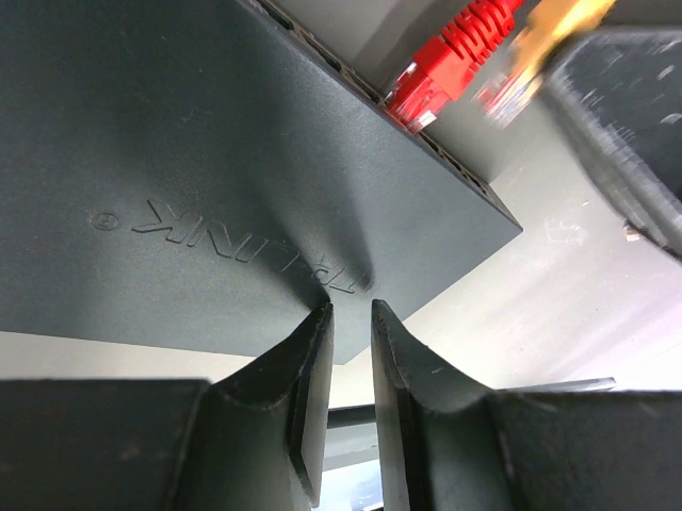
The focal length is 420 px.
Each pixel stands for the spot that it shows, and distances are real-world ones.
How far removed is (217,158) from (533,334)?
335 mm

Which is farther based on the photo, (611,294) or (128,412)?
(611,294)

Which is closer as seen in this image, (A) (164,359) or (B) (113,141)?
(B) (113,141)

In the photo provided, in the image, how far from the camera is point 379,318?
124mm

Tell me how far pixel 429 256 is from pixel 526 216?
7.9cm

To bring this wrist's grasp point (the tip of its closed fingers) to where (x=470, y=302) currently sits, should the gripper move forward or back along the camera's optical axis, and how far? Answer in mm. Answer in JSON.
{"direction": "forward", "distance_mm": 103}

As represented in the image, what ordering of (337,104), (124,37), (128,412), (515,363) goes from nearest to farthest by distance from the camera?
(128,412)
(124,37)
(337,104)
(515,363)

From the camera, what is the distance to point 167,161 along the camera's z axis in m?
0.082

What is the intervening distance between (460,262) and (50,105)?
127 mm

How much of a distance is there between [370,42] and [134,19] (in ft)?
0.191

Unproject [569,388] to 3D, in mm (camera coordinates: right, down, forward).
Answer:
(337, 200, 624)

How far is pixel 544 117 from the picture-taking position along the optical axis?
14.5 cm

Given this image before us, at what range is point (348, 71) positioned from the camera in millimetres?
98

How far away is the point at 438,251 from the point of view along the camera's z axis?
0.142m

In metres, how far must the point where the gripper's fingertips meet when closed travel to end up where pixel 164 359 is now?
0.094

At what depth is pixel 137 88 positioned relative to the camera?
0.228 feet

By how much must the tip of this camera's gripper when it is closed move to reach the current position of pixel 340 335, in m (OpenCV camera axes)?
(-0.003, 0.012, 0.016)

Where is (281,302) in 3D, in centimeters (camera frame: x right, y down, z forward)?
(-2.1, 1.5, 13.5)

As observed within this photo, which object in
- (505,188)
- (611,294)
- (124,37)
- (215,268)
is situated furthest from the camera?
(611,294)

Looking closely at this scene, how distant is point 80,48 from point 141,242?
0.145 feet

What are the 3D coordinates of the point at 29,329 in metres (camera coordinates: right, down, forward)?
(-0.081, 0.019, 0.106)

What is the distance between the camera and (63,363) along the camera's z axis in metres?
0.165

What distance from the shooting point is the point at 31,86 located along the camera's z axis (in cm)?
6.4

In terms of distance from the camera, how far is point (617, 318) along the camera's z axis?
406mm

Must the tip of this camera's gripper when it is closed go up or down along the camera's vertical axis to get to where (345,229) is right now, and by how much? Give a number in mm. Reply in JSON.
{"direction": "up", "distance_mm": 27}

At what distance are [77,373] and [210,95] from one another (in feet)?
0.504
